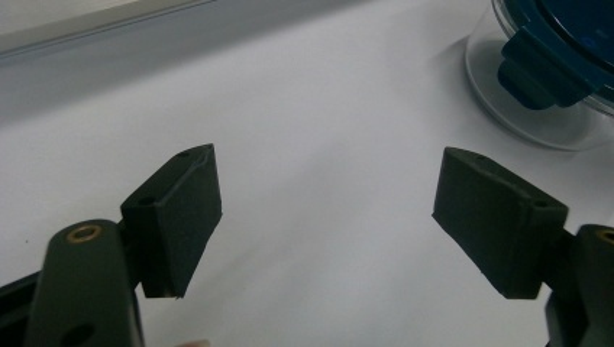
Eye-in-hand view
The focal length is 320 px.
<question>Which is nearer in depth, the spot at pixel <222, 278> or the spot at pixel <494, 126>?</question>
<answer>the spot at pixel <222, 278></answer>
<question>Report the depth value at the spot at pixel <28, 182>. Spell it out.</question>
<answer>fifteen centimetres</answer>
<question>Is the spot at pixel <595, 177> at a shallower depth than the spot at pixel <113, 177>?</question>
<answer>no</answer>
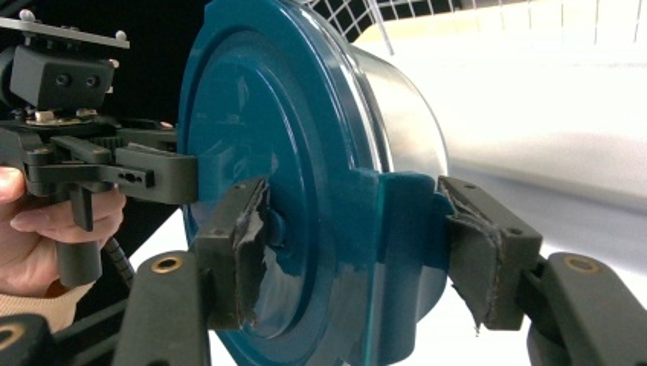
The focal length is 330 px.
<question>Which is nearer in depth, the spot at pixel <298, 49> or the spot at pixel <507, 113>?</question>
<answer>the spot at pixel <298, 49></answer>
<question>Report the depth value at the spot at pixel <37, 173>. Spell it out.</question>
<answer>fourteen centimetres</answer>
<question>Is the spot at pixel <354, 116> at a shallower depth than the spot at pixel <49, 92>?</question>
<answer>yes</answer>
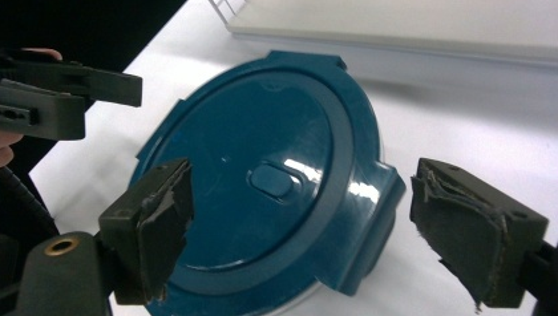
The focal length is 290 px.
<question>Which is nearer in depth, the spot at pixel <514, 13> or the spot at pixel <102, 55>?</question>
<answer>the spot at pixel <514, 13></answer>
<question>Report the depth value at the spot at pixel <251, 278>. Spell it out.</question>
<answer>eleven centimetres</answer>
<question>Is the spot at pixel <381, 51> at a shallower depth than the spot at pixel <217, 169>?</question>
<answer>no</answer>
